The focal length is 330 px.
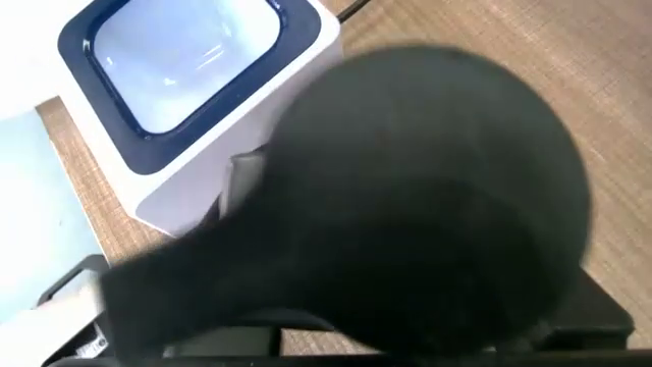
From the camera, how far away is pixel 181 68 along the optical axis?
13.9cm

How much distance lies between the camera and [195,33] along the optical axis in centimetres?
14.1

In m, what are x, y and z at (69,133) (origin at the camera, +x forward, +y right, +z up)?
(0.192, -0.148, 0.028)

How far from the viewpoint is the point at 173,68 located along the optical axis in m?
0.14

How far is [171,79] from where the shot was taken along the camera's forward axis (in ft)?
0.46

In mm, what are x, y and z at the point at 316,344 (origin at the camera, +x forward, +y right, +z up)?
(157, -3, -77)

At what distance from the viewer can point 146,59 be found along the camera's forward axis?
139 millimetres

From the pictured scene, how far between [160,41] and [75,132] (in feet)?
0.32

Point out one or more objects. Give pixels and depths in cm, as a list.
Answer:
- white barcode scanner (183, 70): 13.9 cm

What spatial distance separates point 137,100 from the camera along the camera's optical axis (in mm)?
133

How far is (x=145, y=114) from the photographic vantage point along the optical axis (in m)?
0.13

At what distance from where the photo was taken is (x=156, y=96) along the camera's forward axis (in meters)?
0.14
